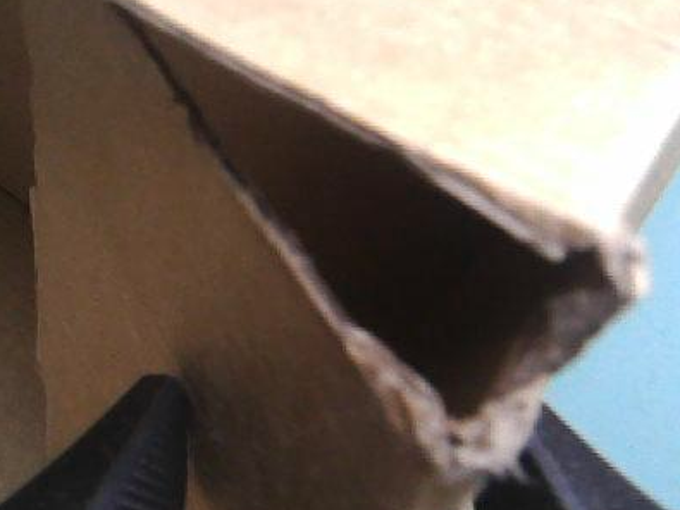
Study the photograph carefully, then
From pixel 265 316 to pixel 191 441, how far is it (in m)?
0.044

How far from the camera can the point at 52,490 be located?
0.087 m

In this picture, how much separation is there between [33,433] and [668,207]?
27.1cm

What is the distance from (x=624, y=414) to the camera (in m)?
0.301

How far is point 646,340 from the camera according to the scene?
324 millimetres

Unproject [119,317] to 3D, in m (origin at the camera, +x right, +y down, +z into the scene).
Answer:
(-0.036, 0.010, 0.140)

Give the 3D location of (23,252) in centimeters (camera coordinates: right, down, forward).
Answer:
(-11.5, -0.1, 30.8)

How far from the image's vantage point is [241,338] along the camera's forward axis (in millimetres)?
108

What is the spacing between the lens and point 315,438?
0.103 m

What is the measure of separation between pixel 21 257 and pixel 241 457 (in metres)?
0.212

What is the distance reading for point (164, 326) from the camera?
0.126 meters

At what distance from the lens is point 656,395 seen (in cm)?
30.8

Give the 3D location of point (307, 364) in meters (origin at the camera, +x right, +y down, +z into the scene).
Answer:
(-0.004, 0.012, 0.097)

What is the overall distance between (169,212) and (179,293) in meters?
0.013

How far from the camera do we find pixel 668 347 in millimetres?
322

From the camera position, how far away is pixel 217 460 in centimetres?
13.0

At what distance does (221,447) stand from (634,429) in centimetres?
21.0
